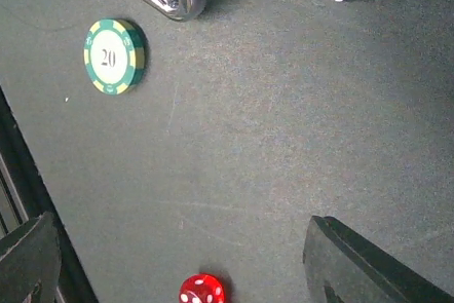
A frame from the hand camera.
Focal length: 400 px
Which half of the frame is the better place to drop a tool that must not touch the green chip seen at (115, 57), right or left? Format: JSON
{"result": "right"}
Suppose you trimmed away the right half of the picture. Would most of the green chip seen at (115, 57) remain? Format: JSON
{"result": "yes"}
